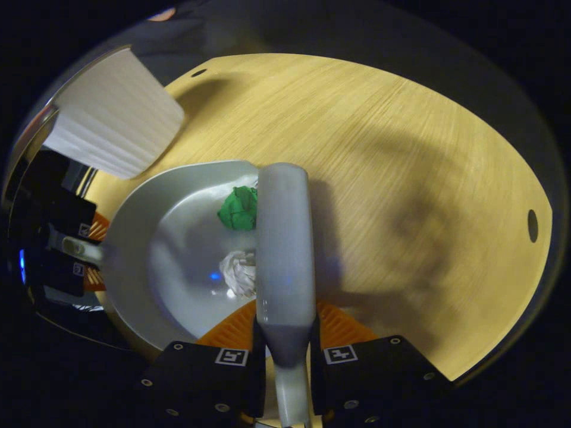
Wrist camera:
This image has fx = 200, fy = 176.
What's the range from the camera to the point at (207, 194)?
about 19.1 centimeters
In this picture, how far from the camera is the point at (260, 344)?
about 8.1 centimeters
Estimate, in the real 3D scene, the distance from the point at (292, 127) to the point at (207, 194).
about 12.9 centimeters
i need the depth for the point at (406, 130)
about 17.3 centimeters
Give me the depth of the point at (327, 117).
about 19.7 centimeters
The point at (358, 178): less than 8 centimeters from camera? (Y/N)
N
